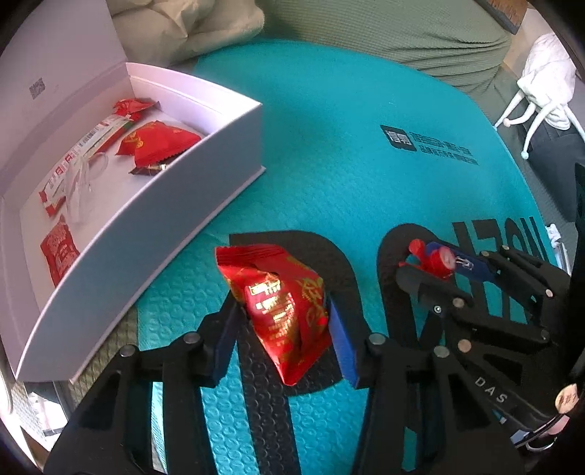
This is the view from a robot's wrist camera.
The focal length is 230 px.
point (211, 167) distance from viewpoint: 106 mm
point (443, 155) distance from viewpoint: 209 mm
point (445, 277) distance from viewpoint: 120 mm
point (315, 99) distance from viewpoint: 210 mm
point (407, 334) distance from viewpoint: 123 mm
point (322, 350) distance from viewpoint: 95 mm
